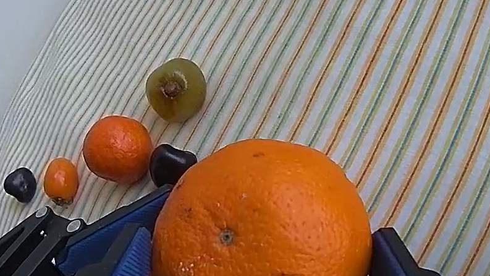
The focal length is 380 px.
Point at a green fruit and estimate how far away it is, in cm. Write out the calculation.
Pixel: (177, 90)
Opposite edges: (152, 108), (202, 72)
Apparent span = √((202 − 152)² + (108 − 72)²) = 62 px
True span ≈ 3.3 cm
Depth = focal length × true span / apparent span = 380 × 3.3 / 62 = 20.2 cm
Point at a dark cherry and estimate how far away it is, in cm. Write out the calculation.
Pixel: (170, 162)
Opposite edges: (151, 180), (181, 149)
Apparent span = √((181 − 151)² + (180 − 149)²) = 43 px
True span ≈ 2.2 cm
Depth = focal length × true span / apparent span = 380 × 2.2 / 43 = 19.4 cm
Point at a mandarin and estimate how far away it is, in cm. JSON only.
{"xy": [118, 148], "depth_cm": 18.5}
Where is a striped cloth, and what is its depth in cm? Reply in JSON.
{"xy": [407, 40], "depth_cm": 16.1}
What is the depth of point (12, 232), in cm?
14.6
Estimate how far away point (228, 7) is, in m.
0.219
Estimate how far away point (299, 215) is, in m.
0.100
